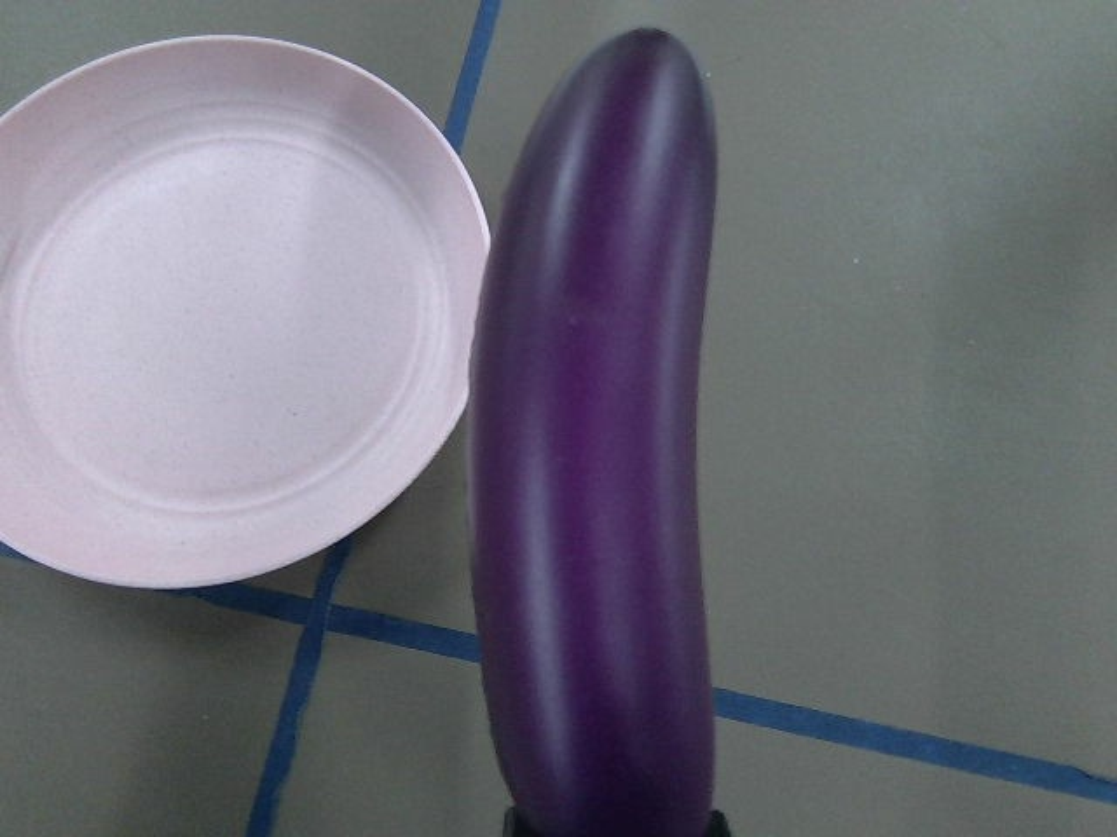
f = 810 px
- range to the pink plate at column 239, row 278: 34 cm
